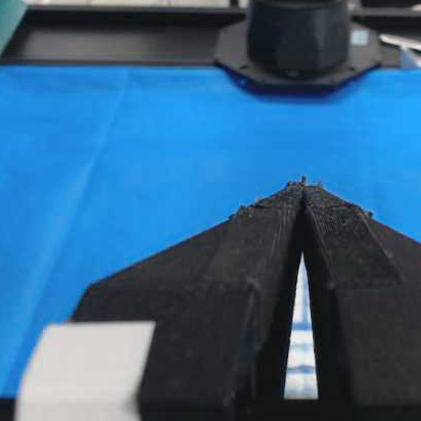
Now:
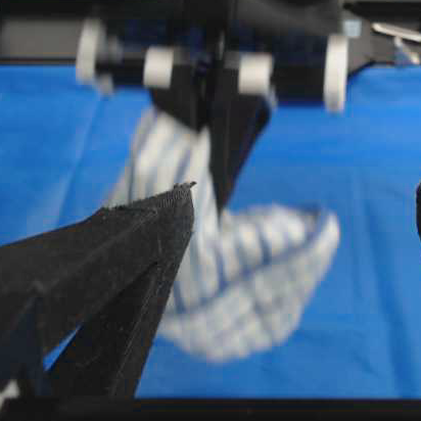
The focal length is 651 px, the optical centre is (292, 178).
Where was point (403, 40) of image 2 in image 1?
[409, 49]
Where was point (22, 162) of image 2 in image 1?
[48, 148]
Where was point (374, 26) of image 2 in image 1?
[381, 37]
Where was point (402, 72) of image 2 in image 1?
[408, 74]
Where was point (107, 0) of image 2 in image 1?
[128, 13]
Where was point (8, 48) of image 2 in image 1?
[35, 52]
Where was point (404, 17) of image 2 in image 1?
[410, 30]
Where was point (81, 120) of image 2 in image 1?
[103, 113]
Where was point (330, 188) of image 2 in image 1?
[339, 172]
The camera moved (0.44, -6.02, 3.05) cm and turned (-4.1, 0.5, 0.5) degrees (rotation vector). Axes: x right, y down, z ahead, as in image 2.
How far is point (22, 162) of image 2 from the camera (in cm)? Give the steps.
In image 1: (48, 148)
Lens distortion: small
Corrected for the turn = (48, 148) rotated by (4.1, -0.5, -0.5) degrees = (40, 103)
Disparity in y = 103 - 162 = -59 px
Pixels from centre = 103 - 178 = -75 px
Depth = (focal length × move down - pixels from centre × move ahead) / disparity = (651 × (-6.02) - (-75) × 3.05) / (-59) = (-3919.02 - (-228.75)) / (-59) = -3690.27 / (-59) = 62.5 cm
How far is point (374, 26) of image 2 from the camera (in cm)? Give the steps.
In image 1: (381, 37)
Lens distortion: small
Corrected for the turn = (381, 37) rotated by (4.1, -0.5, -0.5) degrees = (375, -13)
Disparity in y = -13 - 26 = -39 px
Pixels from centre = -13 - 178 = -191 px
Depth = (focal length × move down - pixels from centre × move ahead) / disparity = (651 × (-6.02) - (-191) × 3.05) / (-39) = (-3919.02 - (-582.55)) / (-39) = -3336.47 / (-39) = 85.6 cm
